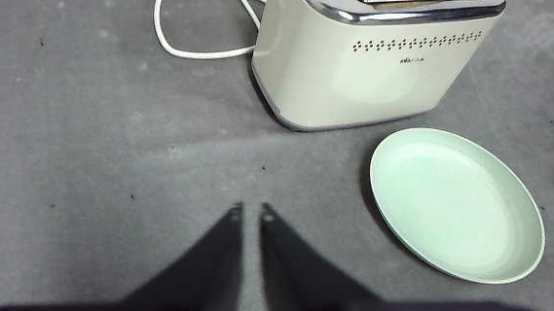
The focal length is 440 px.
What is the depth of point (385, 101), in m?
0.52
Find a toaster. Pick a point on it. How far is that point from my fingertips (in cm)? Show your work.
Where the fingertips would meet: pixel (251, 217), depth ≈ 13.3 cm
Toaster: pixel (345, 57), depth ≈ 44.1 cm
Forward = object depth − fingertip depth = 44.1 − 13.3 = 30.8 cm
Right of the fingertips ≈ 9.4 cm
Down from the fingertips ≈ -9.8 cm
Straight-line distance = √(forward² + right² + down²) = √(30.8² + 9.4² + (-9.8)²) = 33.7 cm
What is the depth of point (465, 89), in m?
0.66
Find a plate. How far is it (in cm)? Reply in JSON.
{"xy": [451, 200], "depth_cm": 51.0}
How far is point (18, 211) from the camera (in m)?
0.41
